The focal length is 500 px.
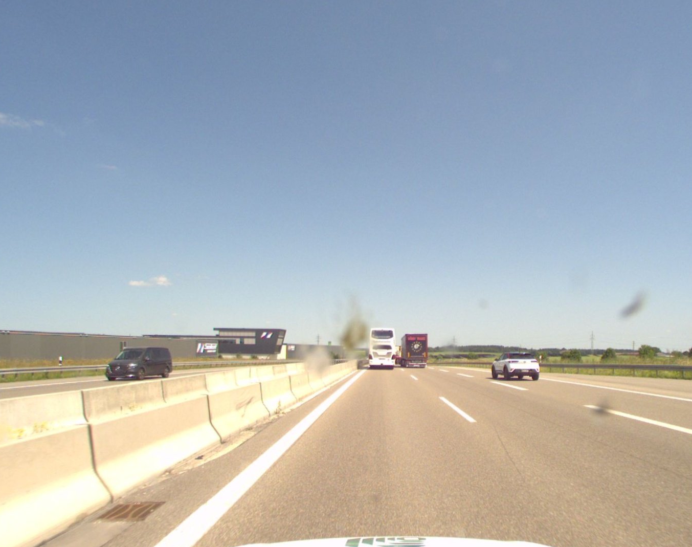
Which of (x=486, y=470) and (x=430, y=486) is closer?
(x=430, y=486)

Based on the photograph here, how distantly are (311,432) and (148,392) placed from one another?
15.1 feet

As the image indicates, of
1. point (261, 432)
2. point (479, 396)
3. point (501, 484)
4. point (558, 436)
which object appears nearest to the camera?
point (501, 484)

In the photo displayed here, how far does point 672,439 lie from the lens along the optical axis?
25.1 ft

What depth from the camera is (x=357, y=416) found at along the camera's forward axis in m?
11.5

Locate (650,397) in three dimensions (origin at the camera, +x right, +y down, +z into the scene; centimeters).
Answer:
(967, 384, 1469)

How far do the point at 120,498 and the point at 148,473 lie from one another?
0.73 m

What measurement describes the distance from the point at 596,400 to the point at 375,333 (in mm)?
32873

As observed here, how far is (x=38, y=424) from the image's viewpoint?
24.8ft

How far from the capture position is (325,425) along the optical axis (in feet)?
32.9

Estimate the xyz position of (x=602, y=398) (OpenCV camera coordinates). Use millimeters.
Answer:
(8074, 3837, 14643)

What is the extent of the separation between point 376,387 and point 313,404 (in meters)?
7.69

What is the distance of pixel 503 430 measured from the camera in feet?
29.8

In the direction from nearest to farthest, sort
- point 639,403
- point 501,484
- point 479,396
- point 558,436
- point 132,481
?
1. point 501,484
2. point 132,481
3. point 558,436
4. point 639,403
5. point 479,396

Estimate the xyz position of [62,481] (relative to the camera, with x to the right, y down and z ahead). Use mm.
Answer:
(-2641, 1921, 4587)

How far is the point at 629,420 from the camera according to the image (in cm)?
985

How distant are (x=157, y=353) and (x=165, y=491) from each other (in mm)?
28910

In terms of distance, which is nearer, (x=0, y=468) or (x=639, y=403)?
(x=0, y=468)

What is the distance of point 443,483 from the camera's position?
537cm

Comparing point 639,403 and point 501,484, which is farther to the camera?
point 639,403

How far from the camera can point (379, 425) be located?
998cm

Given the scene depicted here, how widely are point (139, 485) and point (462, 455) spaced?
4.29 m

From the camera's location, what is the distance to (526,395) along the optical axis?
16.4 m
